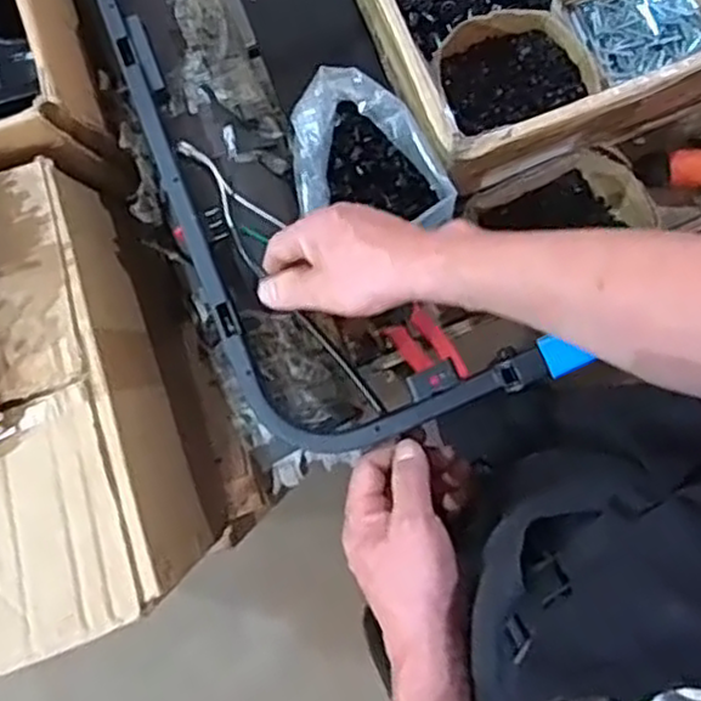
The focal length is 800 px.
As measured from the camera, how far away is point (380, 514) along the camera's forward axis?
0.613 metres

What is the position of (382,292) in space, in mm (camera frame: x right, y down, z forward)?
(22, -44, 549)

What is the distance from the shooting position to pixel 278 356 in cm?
66.0

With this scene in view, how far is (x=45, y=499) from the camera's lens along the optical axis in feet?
2.080

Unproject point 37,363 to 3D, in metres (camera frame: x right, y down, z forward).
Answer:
(-0.232, 0.001, 0.638)

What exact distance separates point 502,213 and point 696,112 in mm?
262

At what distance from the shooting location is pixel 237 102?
679mm

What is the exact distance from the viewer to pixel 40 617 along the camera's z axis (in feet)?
2.046

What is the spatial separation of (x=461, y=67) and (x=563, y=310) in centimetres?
41.2

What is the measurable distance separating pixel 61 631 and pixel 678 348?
1.474 feet

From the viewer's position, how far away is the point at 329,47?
0.968m

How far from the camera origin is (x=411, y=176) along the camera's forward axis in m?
0.736

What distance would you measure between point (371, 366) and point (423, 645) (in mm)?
331

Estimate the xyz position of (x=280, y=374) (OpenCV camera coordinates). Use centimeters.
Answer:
(-5.3, 1.1, 66.0)

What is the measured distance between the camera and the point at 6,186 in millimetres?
626

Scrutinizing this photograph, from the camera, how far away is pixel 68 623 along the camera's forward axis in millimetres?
620

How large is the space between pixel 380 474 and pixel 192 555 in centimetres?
17.5
